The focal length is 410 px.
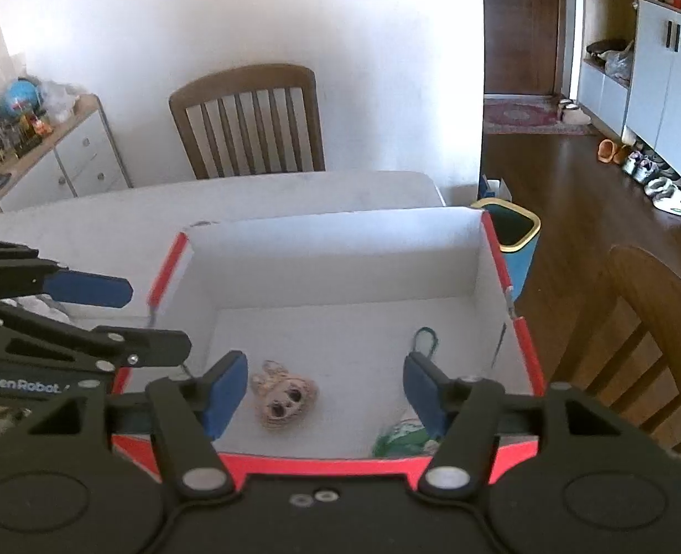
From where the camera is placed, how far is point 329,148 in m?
1.32

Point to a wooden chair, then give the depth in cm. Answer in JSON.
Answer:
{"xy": [248, 124], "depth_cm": 119.8}

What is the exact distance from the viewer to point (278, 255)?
37.8cm

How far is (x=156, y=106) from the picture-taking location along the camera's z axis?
1.19 metres

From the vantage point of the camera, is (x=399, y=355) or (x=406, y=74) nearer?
(x=399, y=355)

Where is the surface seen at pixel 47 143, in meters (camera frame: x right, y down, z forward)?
(-0.866, -0.392, 0.951)

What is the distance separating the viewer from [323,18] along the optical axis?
1.01m

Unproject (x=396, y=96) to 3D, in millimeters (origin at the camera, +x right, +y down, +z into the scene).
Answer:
(176, -555, 1183)

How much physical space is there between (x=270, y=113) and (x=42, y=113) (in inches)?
29.81

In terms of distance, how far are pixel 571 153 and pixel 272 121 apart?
5.898 feet

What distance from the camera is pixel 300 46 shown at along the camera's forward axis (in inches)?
42.38

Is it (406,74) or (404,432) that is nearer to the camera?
(404,432)

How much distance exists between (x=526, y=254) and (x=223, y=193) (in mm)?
913

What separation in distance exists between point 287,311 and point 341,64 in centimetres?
96.8

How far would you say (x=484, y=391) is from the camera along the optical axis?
90mm

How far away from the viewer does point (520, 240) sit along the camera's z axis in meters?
1.19

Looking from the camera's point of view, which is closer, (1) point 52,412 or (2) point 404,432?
(1) point 52,412

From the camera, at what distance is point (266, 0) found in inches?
38.26
